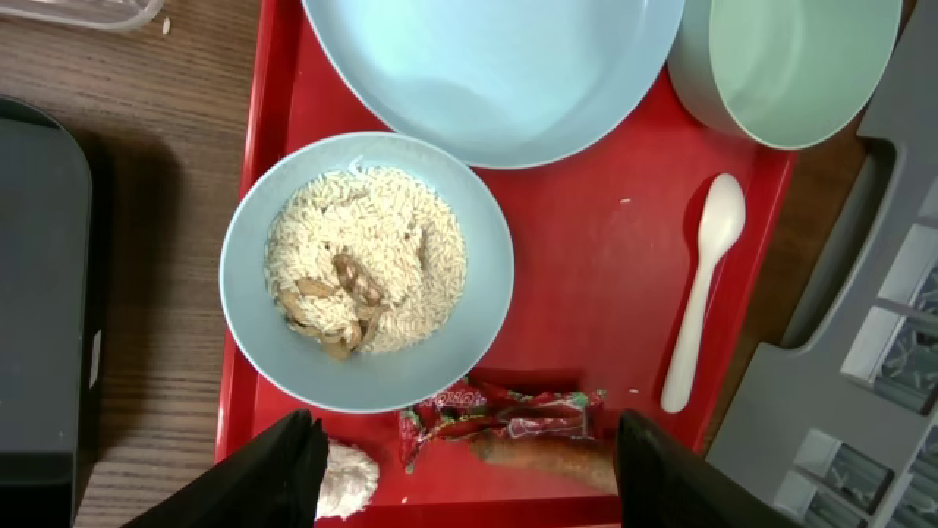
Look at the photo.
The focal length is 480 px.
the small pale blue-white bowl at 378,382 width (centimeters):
12
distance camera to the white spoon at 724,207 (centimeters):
29
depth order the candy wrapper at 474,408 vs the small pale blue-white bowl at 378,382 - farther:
candy wrapper
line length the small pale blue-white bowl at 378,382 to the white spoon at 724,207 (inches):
9
